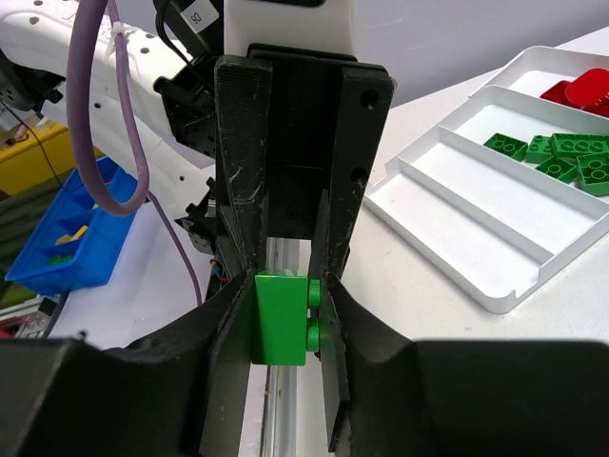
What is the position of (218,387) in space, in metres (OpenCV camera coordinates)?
(-0.018, 0.032, 0.077)

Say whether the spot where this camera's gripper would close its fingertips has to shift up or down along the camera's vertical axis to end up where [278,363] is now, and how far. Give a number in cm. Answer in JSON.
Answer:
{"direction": "down", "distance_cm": 2.9}

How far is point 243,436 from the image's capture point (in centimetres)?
42.1

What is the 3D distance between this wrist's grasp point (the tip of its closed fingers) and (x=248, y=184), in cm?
4.2

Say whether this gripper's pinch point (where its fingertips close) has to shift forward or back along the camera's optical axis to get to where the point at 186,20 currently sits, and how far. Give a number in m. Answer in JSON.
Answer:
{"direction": "forward", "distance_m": 0.064}

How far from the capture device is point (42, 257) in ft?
2.651

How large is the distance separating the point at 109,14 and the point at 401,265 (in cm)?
40.3

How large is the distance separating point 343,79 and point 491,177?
16.70 inches

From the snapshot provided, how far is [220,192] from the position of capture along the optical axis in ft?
0.624

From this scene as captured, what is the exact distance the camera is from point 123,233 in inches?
31.79

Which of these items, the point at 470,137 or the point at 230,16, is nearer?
the point at 230,16

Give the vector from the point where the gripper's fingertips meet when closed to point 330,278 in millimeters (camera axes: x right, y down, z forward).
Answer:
(15, -1, -18)

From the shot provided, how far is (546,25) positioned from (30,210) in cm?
413.3

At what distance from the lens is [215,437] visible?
7.6 cm

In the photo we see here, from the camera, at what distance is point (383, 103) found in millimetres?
153

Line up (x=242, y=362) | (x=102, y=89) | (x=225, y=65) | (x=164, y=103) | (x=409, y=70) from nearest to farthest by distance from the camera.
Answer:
(x=242, y=362), (x=225, y=65), (x=164, y=103), (x=102, y=89), (x=409, y=70)

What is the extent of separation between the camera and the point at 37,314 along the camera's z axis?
0.746m

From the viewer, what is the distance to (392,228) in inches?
20.55

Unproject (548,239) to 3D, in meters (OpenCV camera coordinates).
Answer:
(0.274, 0.006, 0.415)

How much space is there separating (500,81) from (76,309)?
867mm

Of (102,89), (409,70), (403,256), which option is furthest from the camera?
(409,70)

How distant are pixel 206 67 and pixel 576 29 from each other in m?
0.688

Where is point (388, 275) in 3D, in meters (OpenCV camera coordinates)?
(0.108, 0.053, 0.479)

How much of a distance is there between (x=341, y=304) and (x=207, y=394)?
0.047 metres

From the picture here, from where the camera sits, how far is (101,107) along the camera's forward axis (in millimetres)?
402

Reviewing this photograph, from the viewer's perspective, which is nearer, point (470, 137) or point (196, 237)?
point (196, 237)

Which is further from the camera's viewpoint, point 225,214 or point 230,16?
point 225,214
